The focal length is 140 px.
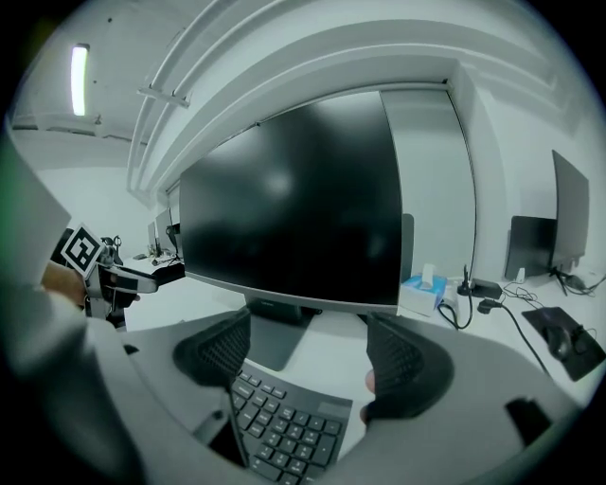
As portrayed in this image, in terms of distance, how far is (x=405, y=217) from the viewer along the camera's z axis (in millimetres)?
389

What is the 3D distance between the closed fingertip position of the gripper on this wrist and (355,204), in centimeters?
13.9

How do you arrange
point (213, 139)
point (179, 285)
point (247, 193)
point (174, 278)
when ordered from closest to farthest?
point (247, 193) → point (179, 285) → point (174, 278) → point (213, 139)

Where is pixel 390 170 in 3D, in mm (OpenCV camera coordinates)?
(104, -87, 150)

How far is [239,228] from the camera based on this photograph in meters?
0.251

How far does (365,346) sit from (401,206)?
0.869ft

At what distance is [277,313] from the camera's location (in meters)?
0.333

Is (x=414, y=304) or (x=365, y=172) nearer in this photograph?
(x=365, y=172)

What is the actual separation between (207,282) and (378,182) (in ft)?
1.347

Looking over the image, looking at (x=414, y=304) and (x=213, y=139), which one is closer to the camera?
(x=414, y=304)

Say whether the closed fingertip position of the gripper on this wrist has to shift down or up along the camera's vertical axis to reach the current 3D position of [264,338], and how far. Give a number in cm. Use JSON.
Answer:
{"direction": "down", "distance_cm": 15.4}

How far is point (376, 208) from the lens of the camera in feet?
0.534

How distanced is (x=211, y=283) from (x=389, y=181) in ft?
1.333

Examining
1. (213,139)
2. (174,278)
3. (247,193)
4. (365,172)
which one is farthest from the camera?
(213,139)

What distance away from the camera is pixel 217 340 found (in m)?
0.053

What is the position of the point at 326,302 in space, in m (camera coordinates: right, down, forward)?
(0.030, 0.089, 0.199)

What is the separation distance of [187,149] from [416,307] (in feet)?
6.662

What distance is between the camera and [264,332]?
0.287m

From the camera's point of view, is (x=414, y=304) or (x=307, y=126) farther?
(x=414, y=304)

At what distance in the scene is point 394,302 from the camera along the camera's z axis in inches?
6.44

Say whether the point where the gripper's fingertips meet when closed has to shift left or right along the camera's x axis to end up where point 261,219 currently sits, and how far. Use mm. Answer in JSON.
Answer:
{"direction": "left", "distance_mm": 65}

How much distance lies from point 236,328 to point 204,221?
0.315m

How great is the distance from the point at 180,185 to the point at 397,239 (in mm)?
557

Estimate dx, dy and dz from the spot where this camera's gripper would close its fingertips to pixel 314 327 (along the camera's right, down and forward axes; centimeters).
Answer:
(2.9, 14.9, 20.4)

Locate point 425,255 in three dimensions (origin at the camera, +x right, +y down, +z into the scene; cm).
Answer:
(61.6, 6.9, 61.0)

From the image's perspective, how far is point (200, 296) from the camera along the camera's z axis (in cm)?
46.8

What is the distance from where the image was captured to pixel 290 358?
221 mm
